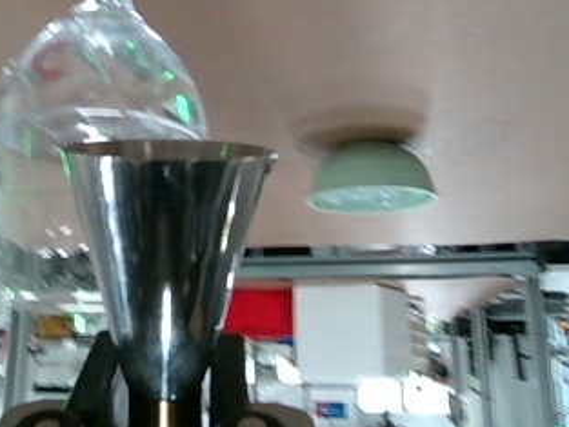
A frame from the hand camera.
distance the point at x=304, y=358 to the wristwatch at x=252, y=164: Can't see any wristwatch.
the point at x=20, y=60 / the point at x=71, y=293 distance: 7.7 centimeters.
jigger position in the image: x=171, y=235
